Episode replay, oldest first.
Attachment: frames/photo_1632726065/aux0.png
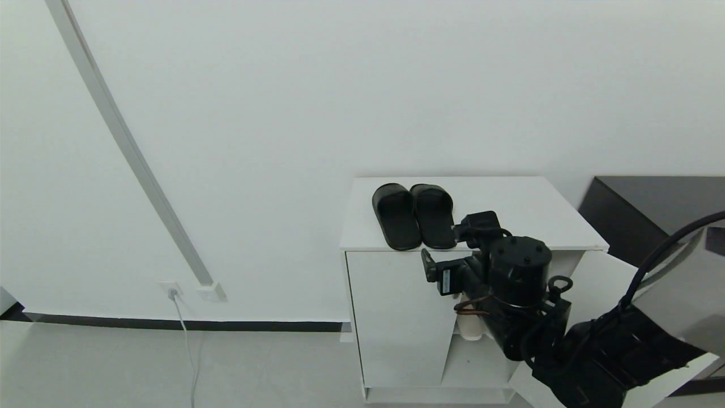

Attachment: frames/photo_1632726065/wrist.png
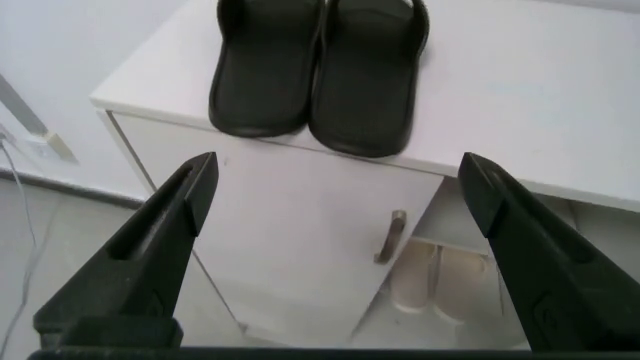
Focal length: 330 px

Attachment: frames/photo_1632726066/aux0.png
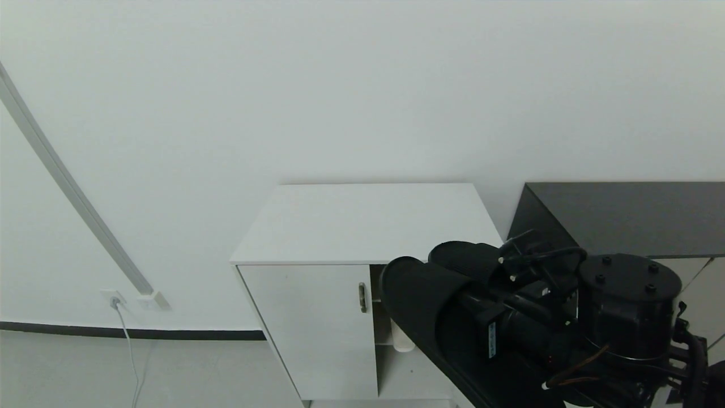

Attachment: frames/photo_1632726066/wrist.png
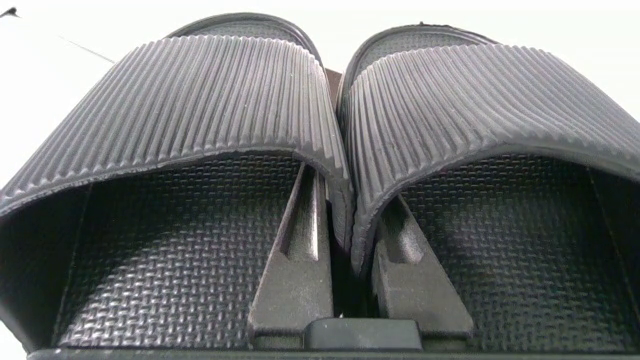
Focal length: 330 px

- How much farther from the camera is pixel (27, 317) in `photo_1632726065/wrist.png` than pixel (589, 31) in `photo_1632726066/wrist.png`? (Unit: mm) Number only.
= 524
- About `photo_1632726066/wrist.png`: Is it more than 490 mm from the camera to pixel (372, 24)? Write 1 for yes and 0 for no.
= 0
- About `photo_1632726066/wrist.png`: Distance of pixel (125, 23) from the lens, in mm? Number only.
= 409
